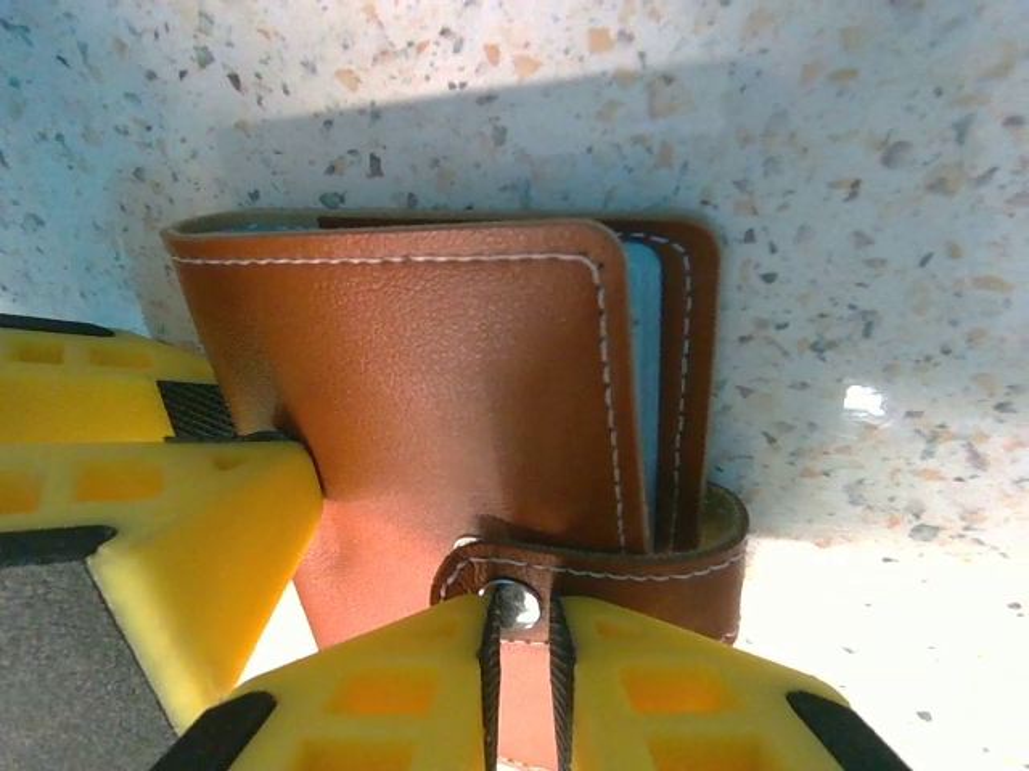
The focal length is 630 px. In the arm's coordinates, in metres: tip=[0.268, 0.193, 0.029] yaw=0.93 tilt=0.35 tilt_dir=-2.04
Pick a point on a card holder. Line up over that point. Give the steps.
Card holder: pixel (436, 387)
Where the gripper would land: (529, 617)
Error right in the image ≈ -0.014 m
Error up in the image ≈ 0.035 m
Image right, in the arm's axes = (cos(yaw), sin(yaw)) = (cos(0.93), sin(0.93)) = (0.598, 0.802)
Image up, in the arm's axes = (-sin(yaw), cos(yaw)) = (-0.802, 0.598)
Move = error right × image right + error up × image up = -0.014 × (0.598, 0.802) + 0.035 × (-0.802, 0.598) = (-0.036, 0.010) m
Target = tip + move = (0.268, 0.193) + (-0.036, 0.010) = (0.232, 0.203) m
Distance to move = √((-0.036)² + 0.010²) = 0.037 m
Lined up before the move (within 0.02 m)? 0.037 ≥ 0.02, so no
